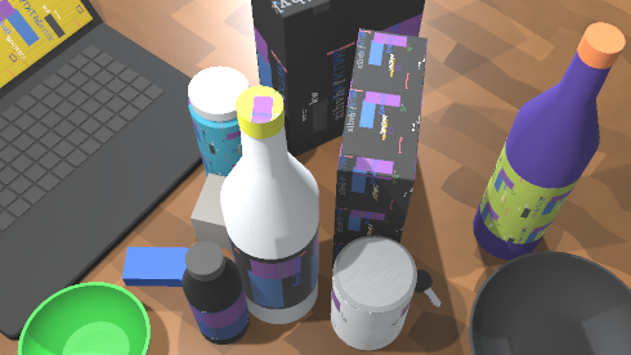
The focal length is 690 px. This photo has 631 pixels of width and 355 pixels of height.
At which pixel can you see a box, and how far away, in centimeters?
(379,138), 56.2 centimeters

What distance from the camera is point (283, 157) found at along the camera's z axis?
0.490 metres

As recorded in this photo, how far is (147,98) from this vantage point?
0.818m

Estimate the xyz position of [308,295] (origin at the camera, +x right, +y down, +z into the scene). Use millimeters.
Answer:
(-6, 112, 658)

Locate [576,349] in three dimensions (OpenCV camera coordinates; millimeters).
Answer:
(263, 174, 665)

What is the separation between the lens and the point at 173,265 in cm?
70.2

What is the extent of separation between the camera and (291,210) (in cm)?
52.1

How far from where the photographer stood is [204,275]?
561mm

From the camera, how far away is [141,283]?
70.5 centimetres

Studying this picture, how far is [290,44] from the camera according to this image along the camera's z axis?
2.090ft

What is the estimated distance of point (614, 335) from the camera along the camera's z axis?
26.07 inches

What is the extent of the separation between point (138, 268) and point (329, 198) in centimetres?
20.8

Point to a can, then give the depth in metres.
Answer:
(371,291), 0.587 metres
